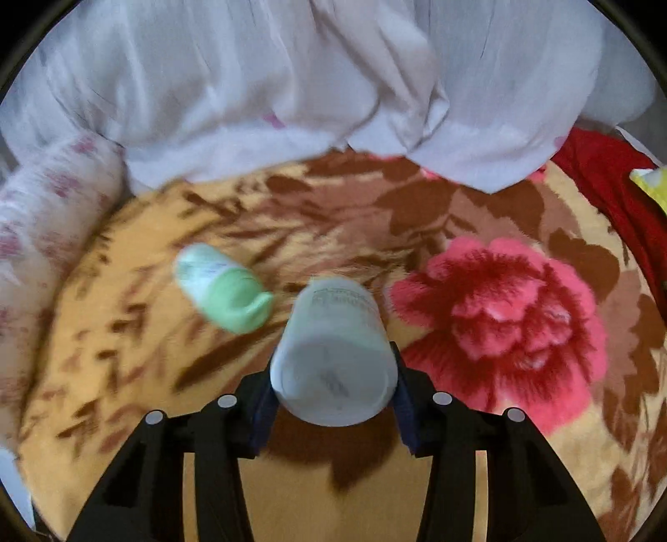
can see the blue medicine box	no
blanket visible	yes
